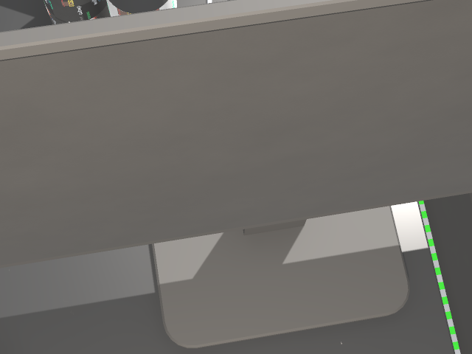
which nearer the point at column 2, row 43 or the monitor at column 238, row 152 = point at column 2, row 43
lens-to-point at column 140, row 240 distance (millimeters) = 625
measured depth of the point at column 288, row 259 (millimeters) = 707
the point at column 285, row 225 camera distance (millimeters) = 703
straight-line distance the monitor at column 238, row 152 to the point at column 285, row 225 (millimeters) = 243
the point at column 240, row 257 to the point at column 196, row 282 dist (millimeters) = 44
